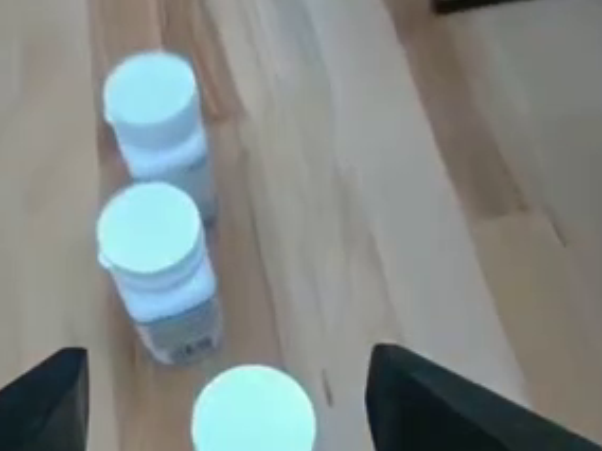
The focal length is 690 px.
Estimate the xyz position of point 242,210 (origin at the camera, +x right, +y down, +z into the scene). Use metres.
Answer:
(-0.031, -0.007, 0.356)

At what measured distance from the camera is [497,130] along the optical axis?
0.39 metres

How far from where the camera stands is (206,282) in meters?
0.27

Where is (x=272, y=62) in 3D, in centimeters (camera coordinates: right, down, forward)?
(-1.9, -9.4, 40.9)

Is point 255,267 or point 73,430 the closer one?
point 73,430

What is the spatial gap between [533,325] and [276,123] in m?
0.16

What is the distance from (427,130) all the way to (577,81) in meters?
0.09

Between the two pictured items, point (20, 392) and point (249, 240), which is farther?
point (249, 240)

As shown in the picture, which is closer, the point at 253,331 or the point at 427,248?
the point at 253,331

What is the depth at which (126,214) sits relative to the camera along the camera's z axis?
0.839ft

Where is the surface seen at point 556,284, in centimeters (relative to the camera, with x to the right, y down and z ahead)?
(11.3, 2.8, 34.0)

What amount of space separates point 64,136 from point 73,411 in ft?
1.04

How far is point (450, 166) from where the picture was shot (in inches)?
14.67

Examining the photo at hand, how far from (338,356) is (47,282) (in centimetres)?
14.7

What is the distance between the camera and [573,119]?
1.280 ft

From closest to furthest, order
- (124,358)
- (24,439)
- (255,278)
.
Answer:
(24,439), (124,358), (255,278)

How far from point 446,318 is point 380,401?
233mm

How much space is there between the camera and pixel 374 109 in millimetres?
392

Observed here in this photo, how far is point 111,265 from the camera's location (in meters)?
0.24

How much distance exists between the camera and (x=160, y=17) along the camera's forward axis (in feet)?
1.40

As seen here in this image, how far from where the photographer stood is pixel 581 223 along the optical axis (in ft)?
1.17

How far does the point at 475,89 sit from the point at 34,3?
0.912 ft

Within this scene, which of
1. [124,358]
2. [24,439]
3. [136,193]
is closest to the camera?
[24,439]
